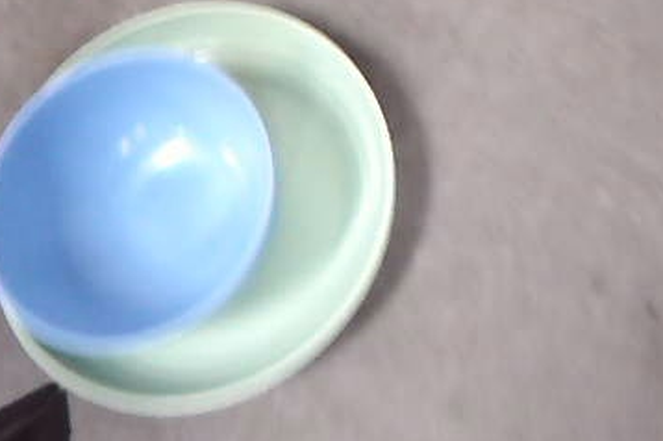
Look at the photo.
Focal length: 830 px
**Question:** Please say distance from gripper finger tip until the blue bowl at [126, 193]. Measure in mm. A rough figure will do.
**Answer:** 312 millimeters from the fingertips.

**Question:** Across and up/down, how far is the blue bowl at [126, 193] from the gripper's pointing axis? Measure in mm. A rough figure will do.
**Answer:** You'd move 121 millimeters to the left and 69 millimeters down.

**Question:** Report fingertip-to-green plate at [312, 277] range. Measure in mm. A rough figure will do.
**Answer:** Distance is 262 millimeters.

